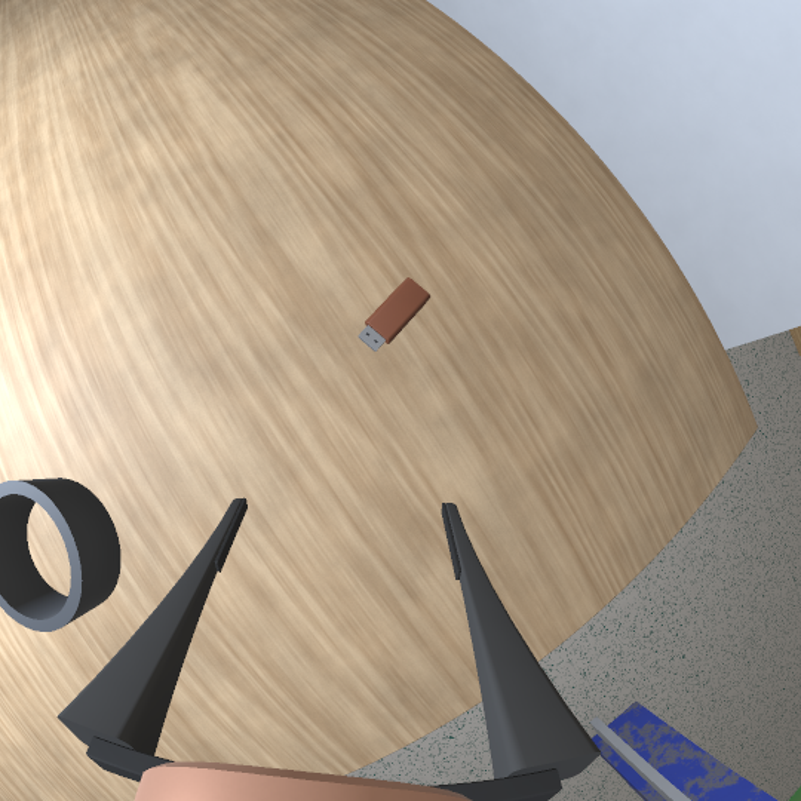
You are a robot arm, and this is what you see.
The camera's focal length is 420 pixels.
The horizontal offset in the image from the tool tip to the roll of tape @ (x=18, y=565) is 8.9 inches left.
With respect to the fingers, the plug is located on the right.
Along the tool axis, the plug sits beyond the tool tip by 4.5 inches.
Along the gripper's pointing direction, point (x=370, y=21) lies ahead of the fingertips by 10.7 inches.
Lining the jaws up with point (x=321, y=343) requires a translation of 0.8 inches left and 1.5 inches up.
